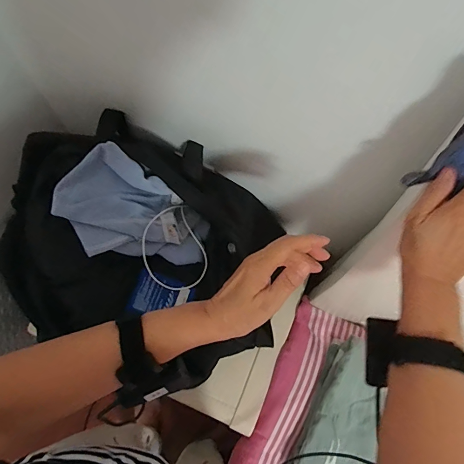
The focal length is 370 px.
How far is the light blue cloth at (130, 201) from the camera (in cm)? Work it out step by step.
Edges: (86, 155), (200, 262)
Real span ≈ 24.0 cm
Apparent span = √((200 − 86)² + (262 − 155)²) = 156 px
Distance = focal length × real span / apparent span = 370 × 24.0 / 156 = 56.9 cm
